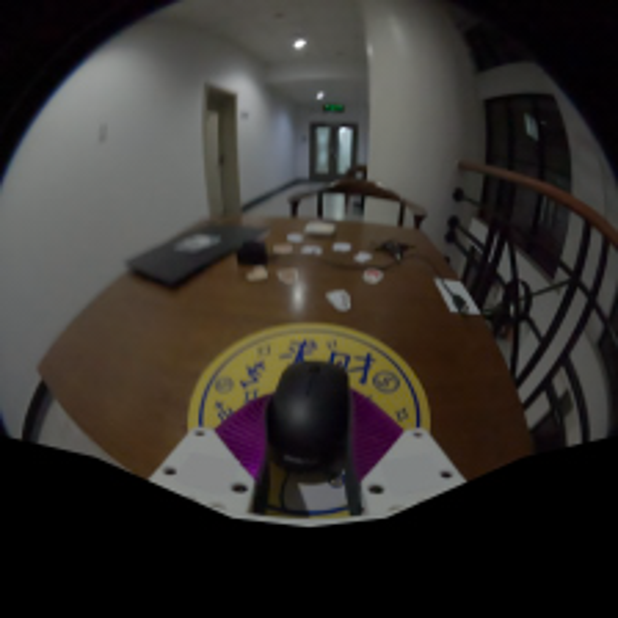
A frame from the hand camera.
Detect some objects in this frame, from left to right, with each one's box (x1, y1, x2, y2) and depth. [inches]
- black laptop: [127, 223, 268, 287], 16.9 in
- white card: [174, 235, 221, 254], 19.8 in
- yellow round mat: [188, 323, 430, 519], 9.5 in
- small black box: [237, 240, 268, 265], 16.5 in
- white sticker: [279, 268, 298, 284], 15.8 in
- wooden chair: [287, 177, 428, 229], 47.6 in
- white card: [326, 290, 350, 312], 13.5 in
- white sticker: [364, 268, 383, 284], 15.6 in
- black cable: [408, 254, 469, 315], 12.7 in
- white card: [436, 279, 480, 315], 14.4 in

